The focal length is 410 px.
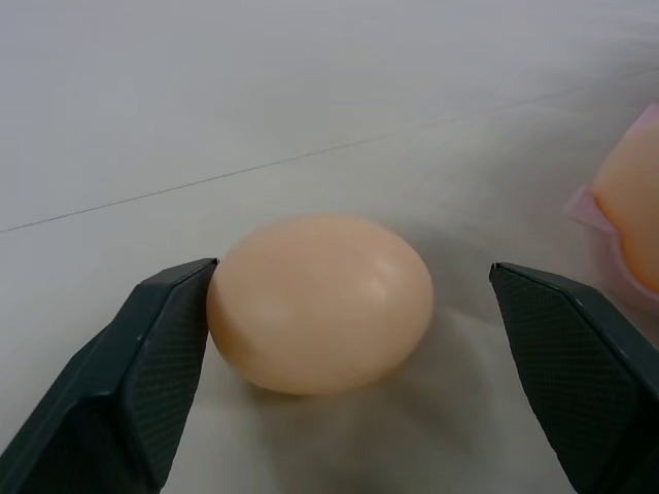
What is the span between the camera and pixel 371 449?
0.311 feet

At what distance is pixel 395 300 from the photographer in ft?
0.30

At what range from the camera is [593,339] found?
65mm

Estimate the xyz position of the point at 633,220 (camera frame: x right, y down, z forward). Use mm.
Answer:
(78, -7, 102)

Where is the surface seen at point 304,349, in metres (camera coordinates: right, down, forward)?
(-0.005, 0.020, 0.080)

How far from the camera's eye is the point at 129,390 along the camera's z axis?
58 millimetres

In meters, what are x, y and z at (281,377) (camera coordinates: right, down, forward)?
(-0.009, 0.026, 0.082)

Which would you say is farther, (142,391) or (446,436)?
(446,436)

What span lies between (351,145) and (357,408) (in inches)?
4.56

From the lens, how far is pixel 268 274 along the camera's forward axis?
0.274 feet

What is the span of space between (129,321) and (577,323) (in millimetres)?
75

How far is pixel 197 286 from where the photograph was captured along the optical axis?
83 mm

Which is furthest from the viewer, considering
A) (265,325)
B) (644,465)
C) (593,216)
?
(593,216)

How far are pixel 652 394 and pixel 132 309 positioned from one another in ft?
0.26

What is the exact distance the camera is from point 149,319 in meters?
0.07

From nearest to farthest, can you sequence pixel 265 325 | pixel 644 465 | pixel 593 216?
pixel 644 465 → pixel 265 325 → pixel 593 216

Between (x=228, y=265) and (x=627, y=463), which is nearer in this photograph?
(x=627, y=463)

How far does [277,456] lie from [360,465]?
0.02m

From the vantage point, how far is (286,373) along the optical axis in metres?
0.08

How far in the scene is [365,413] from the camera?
0.10 meters

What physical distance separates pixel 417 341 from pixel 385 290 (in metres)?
0.02

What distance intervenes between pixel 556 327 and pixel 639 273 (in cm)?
5.0

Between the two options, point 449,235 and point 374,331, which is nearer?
point 374,331
